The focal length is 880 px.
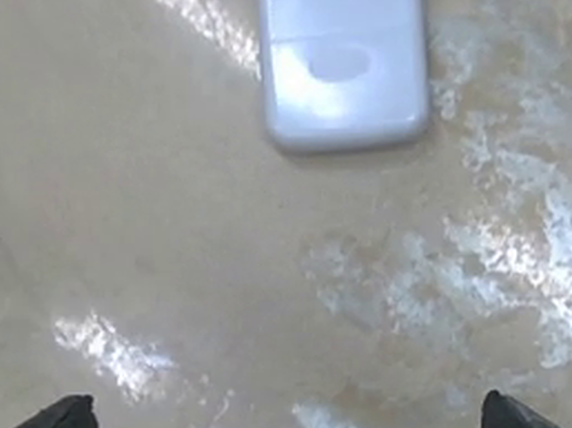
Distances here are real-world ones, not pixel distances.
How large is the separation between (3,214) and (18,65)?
5.4 centimetres

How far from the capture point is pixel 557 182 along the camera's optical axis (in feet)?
0.945

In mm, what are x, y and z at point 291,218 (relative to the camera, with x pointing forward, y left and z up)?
(301, -2, -2)

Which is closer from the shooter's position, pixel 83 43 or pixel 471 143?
pixel 471 143

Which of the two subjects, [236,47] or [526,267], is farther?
[236,47]

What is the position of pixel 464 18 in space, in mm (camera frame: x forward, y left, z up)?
(300, -60, 65)

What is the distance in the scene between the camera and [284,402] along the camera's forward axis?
0.293 m

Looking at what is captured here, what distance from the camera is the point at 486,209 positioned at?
291 millimetres

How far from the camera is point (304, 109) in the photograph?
28.7 cm

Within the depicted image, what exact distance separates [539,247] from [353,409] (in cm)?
8.2

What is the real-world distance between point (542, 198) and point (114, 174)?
14.7 centimetres

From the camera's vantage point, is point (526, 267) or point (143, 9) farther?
point (143, 9)

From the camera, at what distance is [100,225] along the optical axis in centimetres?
31.2

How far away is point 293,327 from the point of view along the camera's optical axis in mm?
296

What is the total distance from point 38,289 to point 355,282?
11.4 centimetres

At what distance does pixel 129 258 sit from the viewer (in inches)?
12.15

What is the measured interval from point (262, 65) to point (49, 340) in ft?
0.400

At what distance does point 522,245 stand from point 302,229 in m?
0.073

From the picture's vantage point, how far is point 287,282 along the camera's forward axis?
0.298 meters

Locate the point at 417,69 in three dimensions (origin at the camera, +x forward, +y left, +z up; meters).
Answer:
(0.283, -0.042, 0.045)

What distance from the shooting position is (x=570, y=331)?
0.922ft
